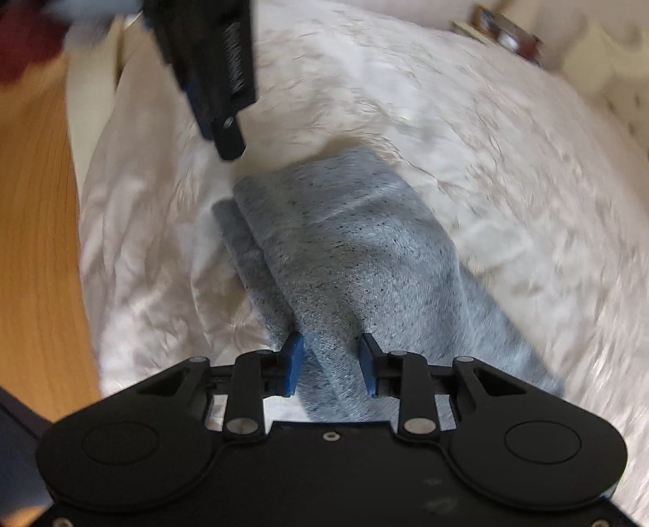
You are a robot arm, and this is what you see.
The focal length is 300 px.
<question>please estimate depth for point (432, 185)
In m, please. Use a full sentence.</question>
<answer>Point (432, 185) has a depth from the camera of 0.264 m.</answer>
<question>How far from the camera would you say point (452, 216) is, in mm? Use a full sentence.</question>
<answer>Point (452, 216) lies at roughly 253 mm from the camera.</answer>
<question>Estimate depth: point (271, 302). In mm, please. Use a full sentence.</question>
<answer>Point (271, 302) lies at roughly 146 mm from the camera.</answer>
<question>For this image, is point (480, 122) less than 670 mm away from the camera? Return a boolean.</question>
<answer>true</answer>
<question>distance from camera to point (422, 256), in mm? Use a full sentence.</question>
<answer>The estimated depth of point (422, 256) from the camera is 163 mm.</answer>
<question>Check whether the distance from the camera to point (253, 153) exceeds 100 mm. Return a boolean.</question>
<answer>true</answer>
